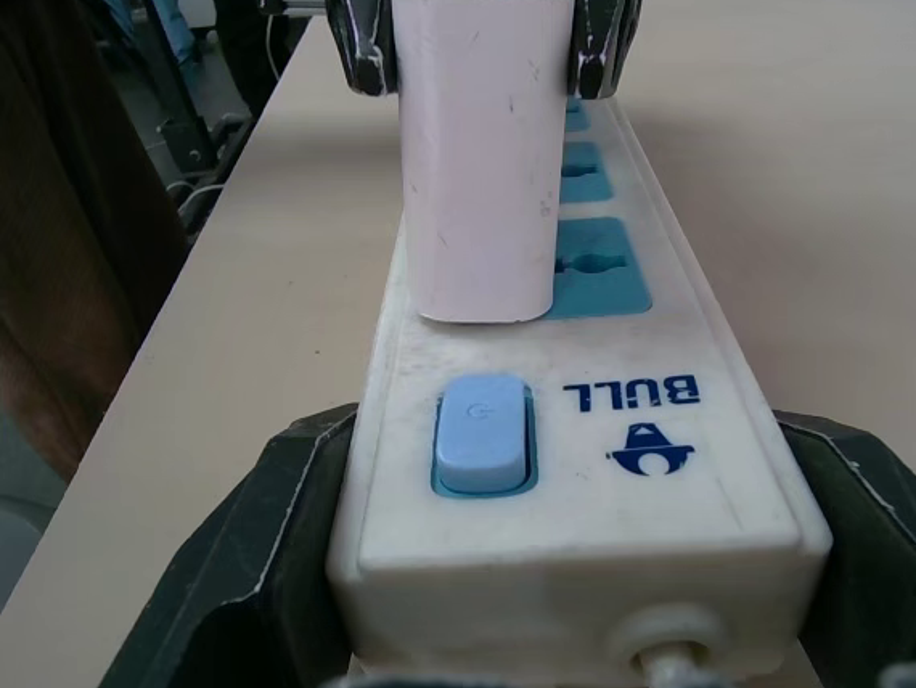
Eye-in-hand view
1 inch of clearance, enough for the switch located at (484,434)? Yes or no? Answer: yes
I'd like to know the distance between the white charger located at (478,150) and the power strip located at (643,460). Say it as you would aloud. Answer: two inches
